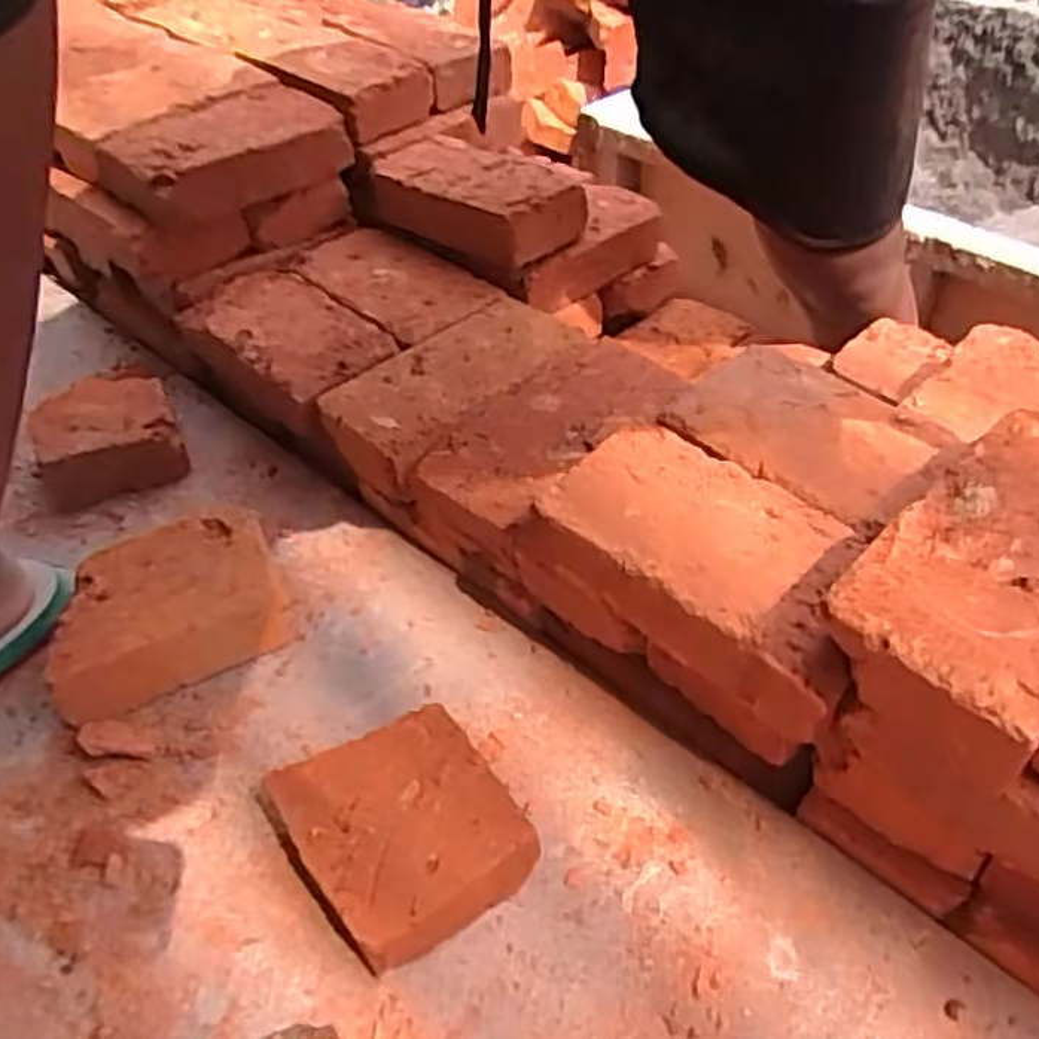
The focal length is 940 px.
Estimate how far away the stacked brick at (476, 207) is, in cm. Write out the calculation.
Endpoints: (385, 154), (568, 247)
True size ≈ 18.6 cm
Apparent size = √((568 − 385)² + (247 − 154)²) = 205 px
Distance from the camera = focal length × true size / apparent size = 940 × 18.6 / 205 = 85.3 cm
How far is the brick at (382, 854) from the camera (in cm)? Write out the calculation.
Endpoints: (345, 742), (468, 927)
True size ≈ 12.1 cm
Apparent size = √((468 − 345)² + (927 − 742)²) = 222 px
Distance from the camera = focal length × true size / apparent size = 940 × 12.1 / 222 = 51.2 cm
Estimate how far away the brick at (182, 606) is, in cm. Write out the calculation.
Endpoints: (44, 673), (278, 569)
True size ≈ 17.2 cm
Apparent size = √((278 − 44)² + (673 − 569)²) = 256 px
Distance from the camera = focal length × true size / apparent size = 940 × 17.2 / 256 = 63.2 cm
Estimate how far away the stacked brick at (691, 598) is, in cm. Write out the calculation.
Endpoints: (553, 483), (842, 688)
True size ≈ 20.2 cm
Apparent size = √((842 − 553)² + (688 − 483)²) = 354 px
Distance from the camera = focal length × true size / apparent size = 940 × 20.2 / 354 = 53.6 cm
